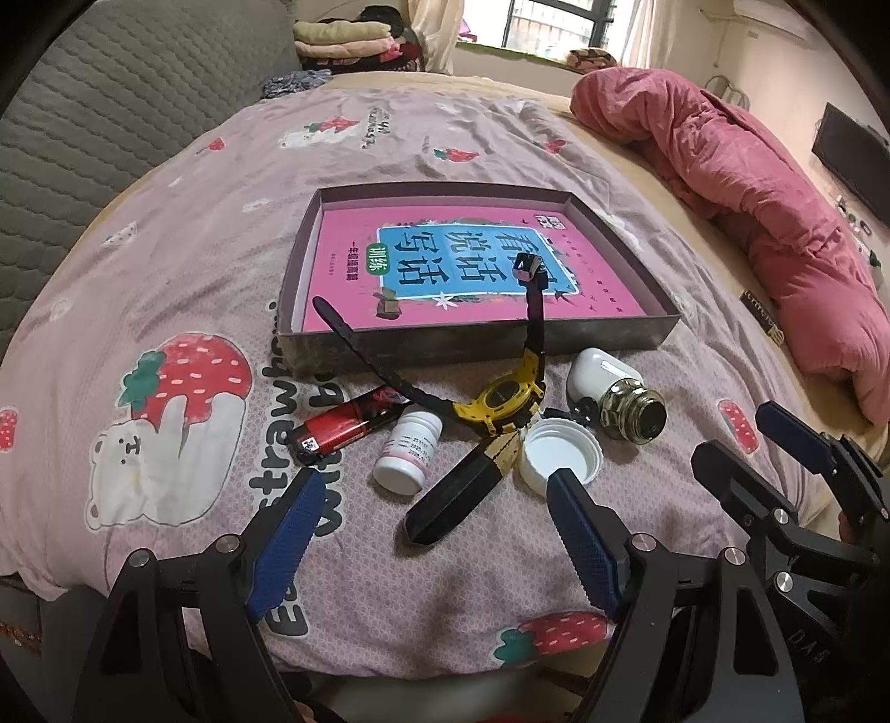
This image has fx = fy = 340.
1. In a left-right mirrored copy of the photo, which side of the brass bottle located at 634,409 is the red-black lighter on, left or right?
right
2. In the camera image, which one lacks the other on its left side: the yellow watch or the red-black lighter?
the red-black lighter
